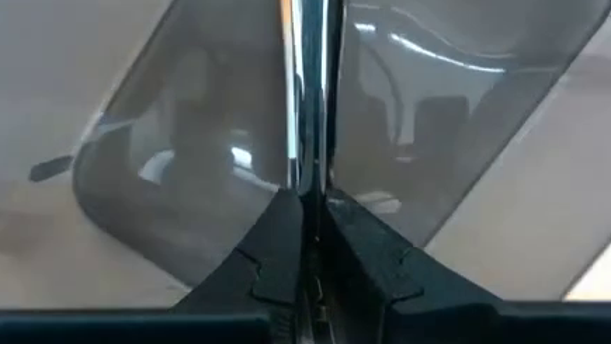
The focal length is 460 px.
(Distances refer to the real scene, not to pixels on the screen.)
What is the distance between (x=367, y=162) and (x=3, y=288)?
0.147 meters

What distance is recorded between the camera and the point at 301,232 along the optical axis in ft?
0.273

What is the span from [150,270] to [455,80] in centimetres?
12.8

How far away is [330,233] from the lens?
0.296ft

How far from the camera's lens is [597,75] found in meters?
0.154

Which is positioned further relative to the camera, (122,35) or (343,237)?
(122,35)

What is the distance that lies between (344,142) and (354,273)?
0.088 m

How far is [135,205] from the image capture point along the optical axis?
0.165 meters

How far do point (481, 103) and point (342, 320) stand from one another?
0.100 metres

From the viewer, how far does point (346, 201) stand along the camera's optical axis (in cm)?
9.8

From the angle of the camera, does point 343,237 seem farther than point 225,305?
Yes

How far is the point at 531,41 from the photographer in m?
0.151

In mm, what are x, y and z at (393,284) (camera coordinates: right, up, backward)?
(12, -15, -66)

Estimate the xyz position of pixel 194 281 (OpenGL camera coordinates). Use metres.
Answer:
(-0.042, -0.041, -0.172)

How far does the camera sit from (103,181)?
0.163 meters

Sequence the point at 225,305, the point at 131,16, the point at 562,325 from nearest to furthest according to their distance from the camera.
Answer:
the point at 562,325, the point at 225,305, the point at 131,16

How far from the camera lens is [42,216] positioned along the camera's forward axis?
166 millimetres
